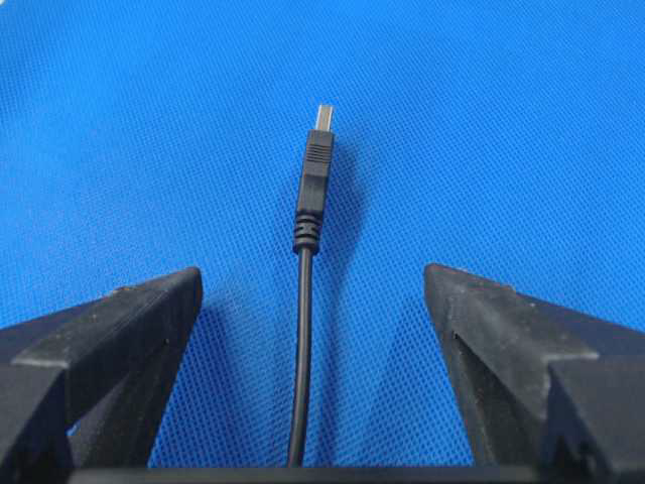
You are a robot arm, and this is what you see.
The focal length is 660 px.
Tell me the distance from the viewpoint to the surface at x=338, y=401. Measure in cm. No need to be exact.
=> Looks like 14 centimeters.
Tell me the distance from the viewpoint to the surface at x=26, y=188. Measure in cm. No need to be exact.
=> Looks like 19 centimeters.
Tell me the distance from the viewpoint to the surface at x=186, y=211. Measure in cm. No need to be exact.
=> Looks like 17 centimeters.
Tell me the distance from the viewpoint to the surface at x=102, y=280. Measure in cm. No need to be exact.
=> Looks like 17 centimeters.
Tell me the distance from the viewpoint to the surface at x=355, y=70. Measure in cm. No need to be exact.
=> Looks like 20 centimeters.
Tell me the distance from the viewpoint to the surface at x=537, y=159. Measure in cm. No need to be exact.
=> Looks like 17 centimeters.
